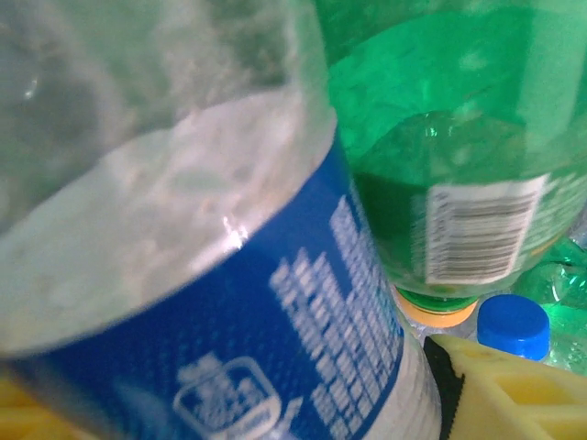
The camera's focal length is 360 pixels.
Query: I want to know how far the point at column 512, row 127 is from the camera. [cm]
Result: 4.9 centimetres
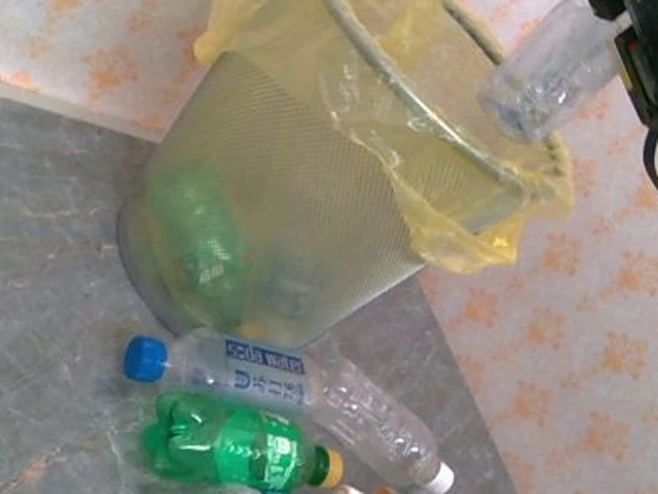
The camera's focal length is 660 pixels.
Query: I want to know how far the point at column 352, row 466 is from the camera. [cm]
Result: 58.4 centimetres
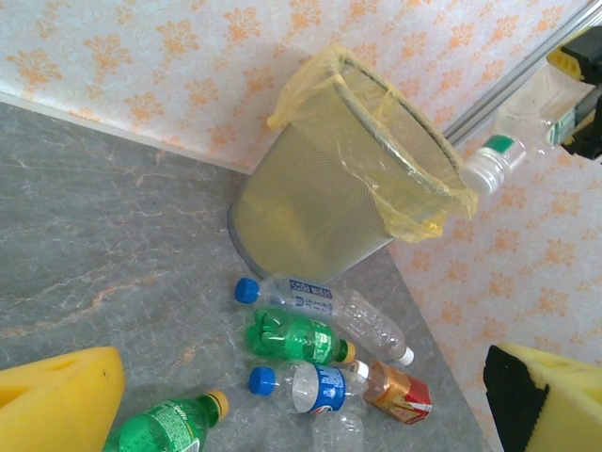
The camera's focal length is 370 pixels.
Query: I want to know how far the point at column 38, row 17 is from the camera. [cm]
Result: 44.3 centimetres
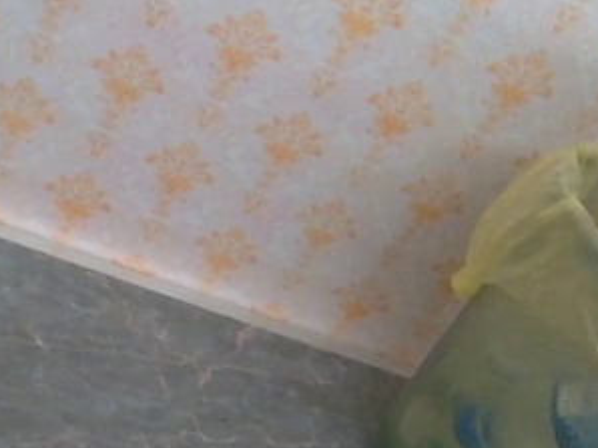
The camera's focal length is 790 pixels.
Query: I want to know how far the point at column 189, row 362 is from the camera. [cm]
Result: 63.8 centimetres
